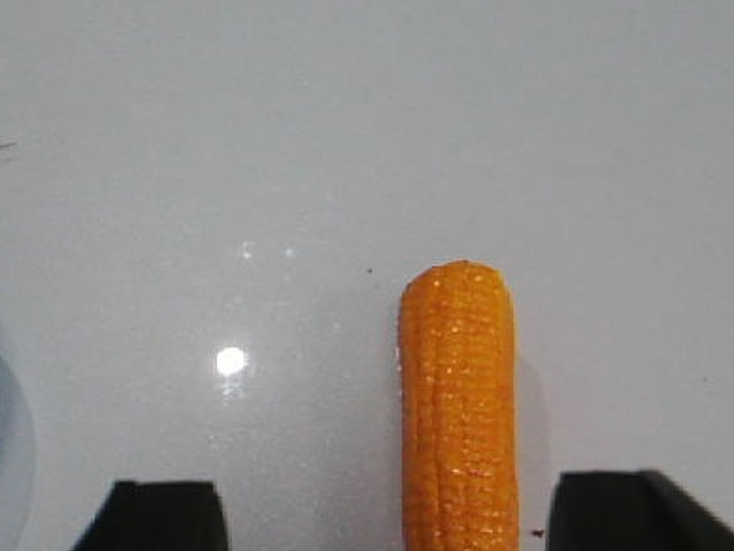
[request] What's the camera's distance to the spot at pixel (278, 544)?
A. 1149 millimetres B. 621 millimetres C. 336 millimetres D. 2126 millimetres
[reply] C
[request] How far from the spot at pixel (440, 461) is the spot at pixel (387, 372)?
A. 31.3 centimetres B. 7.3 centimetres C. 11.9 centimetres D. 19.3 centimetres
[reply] B
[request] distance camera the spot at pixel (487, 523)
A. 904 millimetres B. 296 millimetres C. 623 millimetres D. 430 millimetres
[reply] B
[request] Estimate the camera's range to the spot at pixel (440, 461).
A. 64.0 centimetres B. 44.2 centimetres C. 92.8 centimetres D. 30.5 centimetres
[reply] D
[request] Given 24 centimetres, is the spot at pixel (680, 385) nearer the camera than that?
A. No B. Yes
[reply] A
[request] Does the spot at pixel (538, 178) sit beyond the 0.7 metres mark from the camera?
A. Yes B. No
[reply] B
